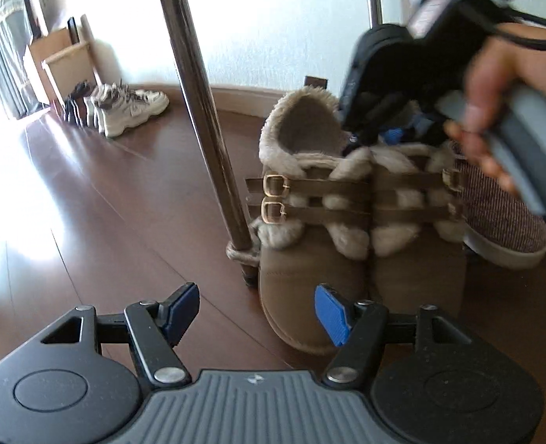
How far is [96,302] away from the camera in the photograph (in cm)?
36.6

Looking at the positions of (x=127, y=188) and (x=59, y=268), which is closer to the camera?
(x=59, y=268)

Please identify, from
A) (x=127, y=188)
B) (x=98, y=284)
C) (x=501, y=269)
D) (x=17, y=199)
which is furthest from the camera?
(x=17, y=199)

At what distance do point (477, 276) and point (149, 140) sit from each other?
79.4 cm

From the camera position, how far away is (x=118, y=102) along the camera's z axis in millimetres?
787

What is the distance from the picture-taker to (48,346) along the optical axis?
0.190 feet

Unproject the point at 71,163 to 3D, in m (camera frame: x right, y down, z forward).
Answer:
(-0.635, -0.187, 0.767)

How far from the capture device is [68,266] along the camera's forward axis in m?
0.429

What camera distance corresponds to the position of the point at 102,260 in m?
0.427

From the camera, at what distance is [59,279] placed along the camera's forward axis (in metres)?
0.408

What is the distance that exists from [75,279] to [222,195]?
33.0cm

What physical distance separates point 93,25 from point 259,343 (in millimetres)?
1601

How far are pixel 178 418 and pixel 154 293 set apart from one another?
355 mm

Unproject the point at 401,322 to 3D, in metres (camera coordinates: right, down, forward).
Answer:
(0.045, 0.034, 0.091)

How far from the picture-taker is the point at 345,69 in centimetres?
49.2

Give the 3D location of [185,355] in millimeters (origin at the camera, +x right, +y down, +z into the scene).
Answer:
(-97, 150, 298)

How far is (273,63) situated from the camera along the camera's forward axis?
1.952 feet

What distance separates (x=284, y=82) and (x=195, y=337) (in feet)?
1.792

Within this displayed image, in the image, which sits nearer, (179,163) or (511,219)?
(511,219)

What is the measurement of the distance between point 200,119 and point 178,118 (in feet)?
2.248

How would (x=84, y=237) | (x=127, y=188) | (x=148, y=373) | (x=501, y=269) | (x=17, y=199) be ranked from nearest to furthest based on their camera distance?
(x=148, y=373), (x=501, y=269), (x=84, y=237), (x=127, y=188), (x=17, y=199)

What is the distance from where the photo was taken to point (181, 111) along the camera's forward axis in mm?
860

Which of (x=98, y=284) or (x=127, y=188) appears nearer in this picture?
(x=98, y=284)
